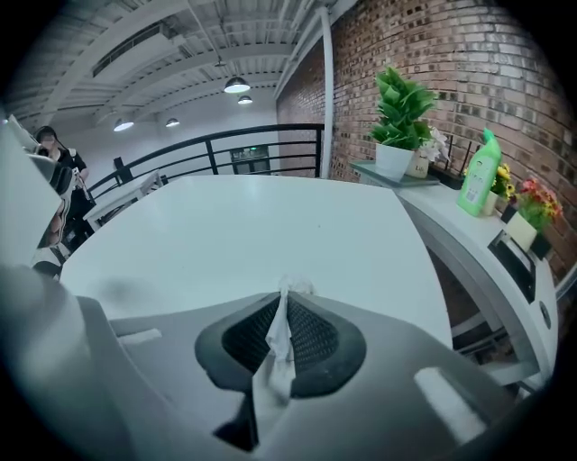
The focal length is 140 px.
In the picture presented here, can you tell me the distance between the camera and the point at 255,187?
0.32 m

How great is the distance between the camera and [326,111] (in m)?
1.19

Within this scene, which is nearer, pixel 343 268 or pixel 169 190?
pixel 343 268

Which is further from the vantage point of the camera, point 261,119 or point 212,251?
point 261,119

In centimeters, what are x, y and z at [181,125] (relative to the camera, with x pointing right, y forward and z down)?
(-368.1, 343.7, -346.8)

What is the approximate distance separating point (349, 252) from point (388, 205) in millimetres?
155

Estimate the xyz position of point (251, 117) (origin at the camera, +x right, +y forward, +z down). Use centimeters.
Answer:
(-121.3, 405.4, -380.7)

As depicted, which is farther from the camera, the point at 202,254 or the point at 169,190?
the point at 169,190

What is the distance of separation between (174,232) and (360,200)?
344mm

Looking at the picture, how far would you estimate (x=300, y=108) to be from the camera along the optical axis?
7.170ft

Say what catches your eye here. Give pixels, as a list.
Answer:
- tissue [278, 355]

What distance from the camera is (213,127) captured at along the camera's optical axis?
12.759 ft

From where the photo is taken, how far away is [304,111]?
2.07 meters

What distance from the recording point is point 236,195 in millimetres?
290

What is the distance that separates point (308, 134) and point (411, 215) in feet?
7.94

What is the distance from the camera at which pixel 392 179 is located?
0.986ft

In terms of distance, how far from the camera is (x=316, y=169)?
1739 millimetres

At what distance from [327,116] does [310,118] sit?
919 mm
